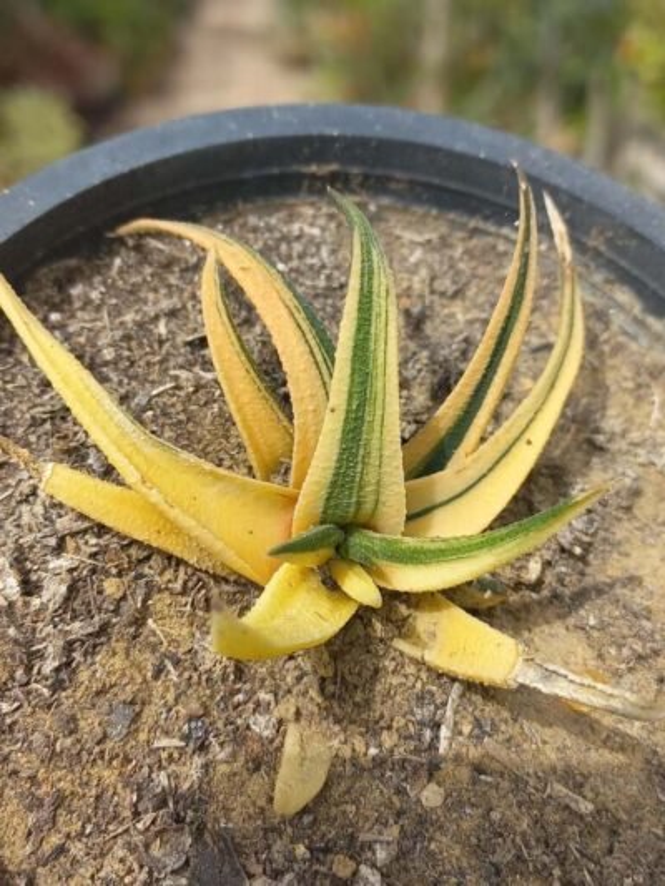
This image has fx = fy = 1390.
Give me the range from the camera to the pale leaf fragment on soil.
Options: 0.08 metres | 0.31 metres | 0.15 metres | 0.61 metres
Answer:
0.31 metres
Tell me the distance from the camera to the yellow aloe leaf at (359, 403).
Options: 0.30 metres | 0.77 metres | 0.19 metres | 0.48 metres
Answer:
0.30 metres
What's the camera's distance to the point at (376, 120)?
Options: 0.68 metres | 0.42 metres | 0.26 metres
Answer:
0.42 metres
